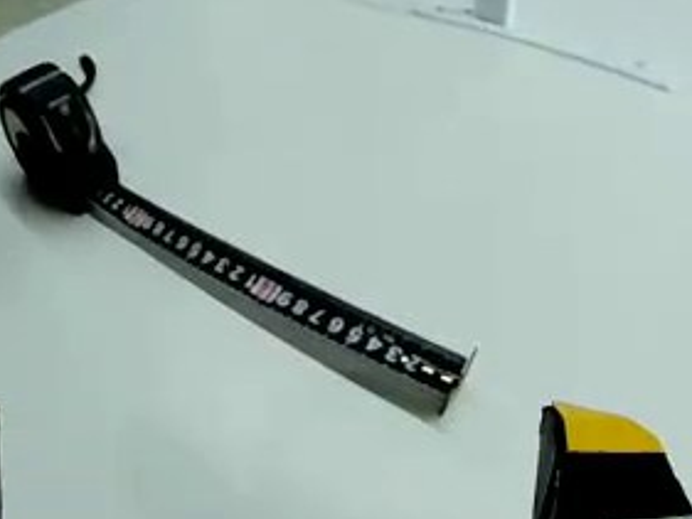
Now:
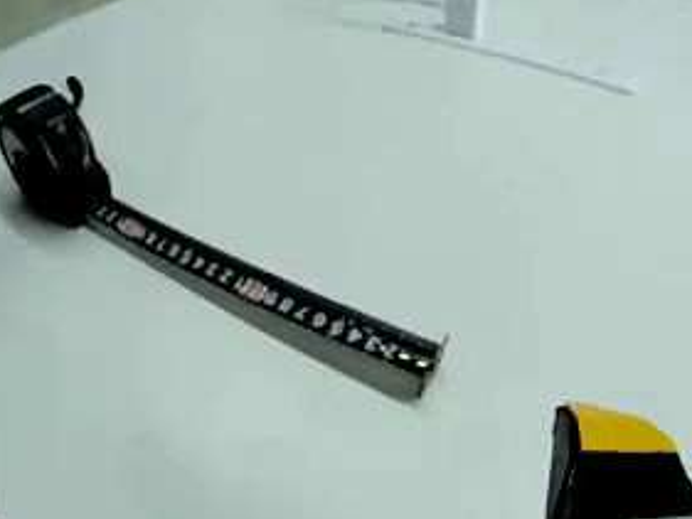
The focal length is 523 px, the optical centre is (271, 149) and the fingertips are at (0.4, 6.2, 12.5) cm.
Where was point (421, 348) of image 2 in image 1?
[446, 361]
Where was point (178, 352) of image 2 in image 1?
[182, 354]
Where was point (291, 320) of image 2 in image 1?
[305, 324]
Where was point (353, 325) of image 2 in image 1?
[372, 333]
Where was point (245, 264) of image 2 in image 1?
[257, 261]
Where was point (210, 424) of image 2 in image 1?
[212, 434]
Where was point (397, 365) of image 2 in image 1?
[419, 379]
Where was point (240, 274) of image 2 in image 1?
[251, 271]
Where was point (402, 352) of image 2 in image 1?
[425, 365]
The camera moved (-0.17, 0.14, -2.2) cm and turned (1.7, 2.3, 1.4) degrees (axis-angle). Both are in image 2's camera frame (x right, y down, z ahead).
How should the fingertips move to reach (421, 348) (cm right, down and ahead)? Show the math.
In image 1: (446, 361)
Lens distortion: too large to triangulate
Estimated depth ≈ 22.5 cm
Right of the camera ≈ 7.0 cm
Down from the camera ≈ 9.3 cm
From the fingertips = (right, down, depth) - fingertips = (7.0, 9.3, 22.5) - (0.4, 6.2, 12.5) = (6.6, 3.1, 10.0) cm
Between the fingers? no
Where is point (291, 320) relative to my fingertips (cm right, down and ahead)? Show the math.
In image 1: (305, 324)
Lens distortion: small
With the camera's turn undone = (305, 324) rotated by (-1.7, -2.3, -1.4) degrees = (289, 340)
Shift in y = 340 - 320 = 20 px
Pixels from centre = 340 - 149 = 191 px
Depth = (focal length · move down - pixels from centre · move ahead) / shift = (523 · 0.14 - 191 · (-2.2)) / 20 = (73.22 - (-420.2)) / 20 = 493.42 / 20 = 24.7 cm
Right of the camera ≈ 1.0 cm
Down from the camera ≈ 8.4 cm
From the fingertips = (right, down, depth) - fingertips = (1.0, 8.4, 24.7) - (0.4, 6.2, 12.5) = (0.6, 2.2, 12.2) cm
Between the fingers? no
